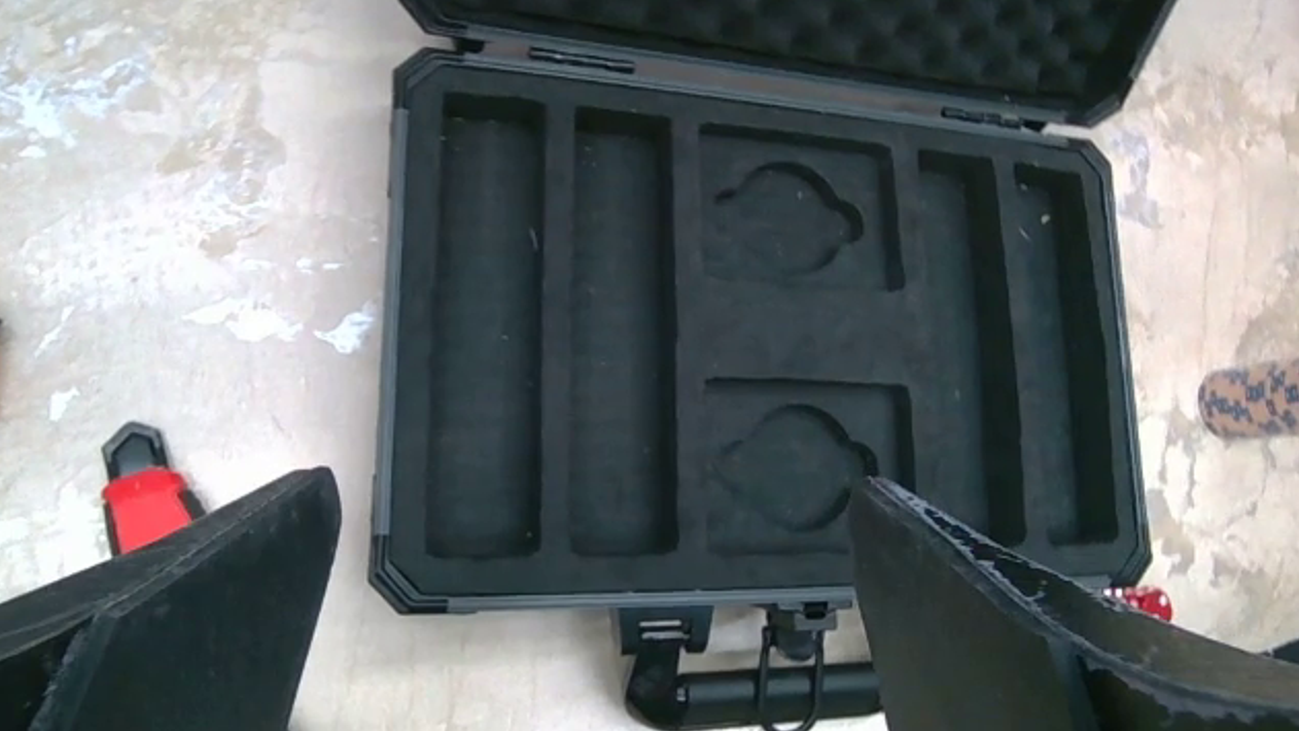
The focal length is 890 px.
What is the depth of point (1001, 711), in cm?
8.7
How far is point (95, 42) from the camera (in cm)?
35.5
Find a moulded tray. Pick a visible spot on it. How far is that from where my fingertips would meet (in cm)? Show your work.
Where the fingertips would meet: pixel (591, 491), depth ~ 14.8 cm
Moulded tray: pixel (742, 303), depth ~ 35.6 cm
Forward = object depth - fingertip depth = 35.6 - 14.8 = 20.8 cm
Right of the fingertips ~ 5.0 cm
Down from the fingertips ~ -4.0 cm
Total distance = sqrt(forward**2 + right**2 + down**2) = sqrt(20.8**2 + 5.0**2 + (-4.0)**2) = 21.8 cm
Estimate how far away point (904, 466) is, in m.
0.37
